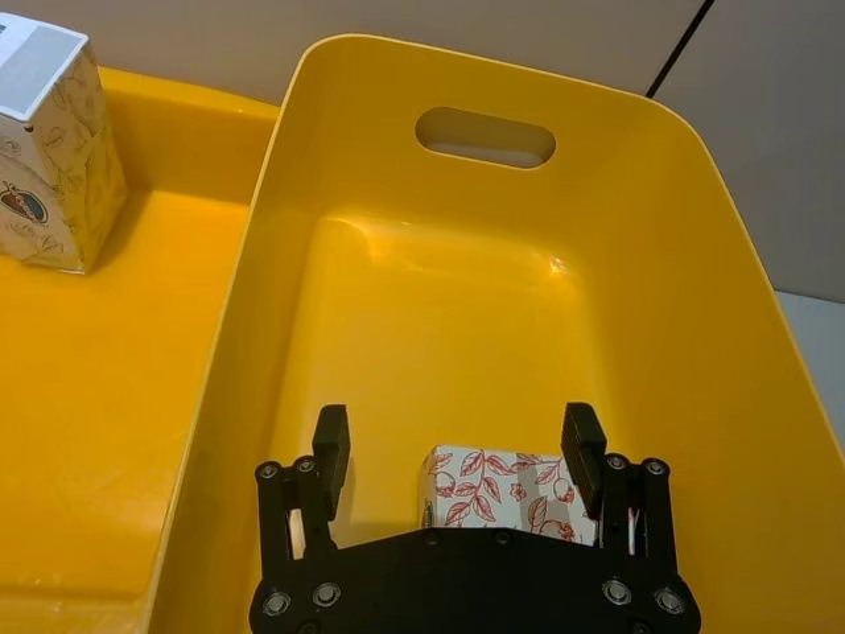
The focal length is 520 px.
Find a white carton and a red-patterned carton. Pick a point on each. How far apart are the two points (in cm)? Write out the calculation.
White carton: at (62, 185), depth ≈ 22.5 cm
Red-patterned carton: at (470, 488), depth ≈ 22.7 cm
Offset across the image ≈ 22.2 cm
Depth offset = 22.7 - 22.5 = 0.2 cm
Total distance = √(offset across the image² + depth offset²) = √(22.2² + 0.2²) = 22.2 cm
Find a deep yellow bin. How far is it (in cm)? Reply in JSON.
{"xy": [446, 296], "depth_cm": 31.9}
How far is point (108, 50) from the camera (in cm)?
26.1
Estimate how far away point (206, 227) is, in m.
0.305
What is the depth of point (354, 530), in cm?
24.2
